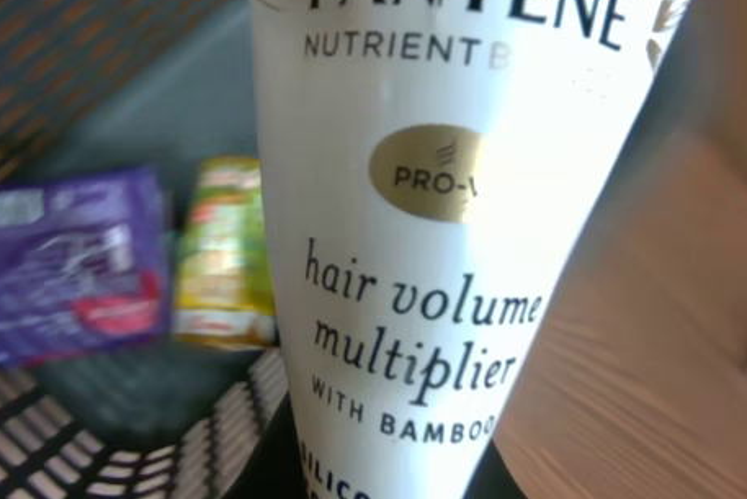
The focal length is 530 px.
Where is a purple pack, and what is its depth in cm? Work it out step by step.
Pixel: (61, 252)
Endpoints: (55, 182), (76, 352)
Size in the image = √((76 − 55)² + (352 − 182)²) = 171 px
Real size ≈ 11.7 cm
Depth = focal length × real size / size in the image = 530 × 11.7 / 171 = 36.3 cm
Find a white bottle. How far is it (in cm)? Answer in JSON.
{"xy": [453, 36], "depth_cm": 4.6}
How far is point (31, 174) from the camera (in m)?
0.41
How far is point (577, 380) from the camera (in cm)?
51.6
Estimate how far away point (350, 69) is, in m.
0.05
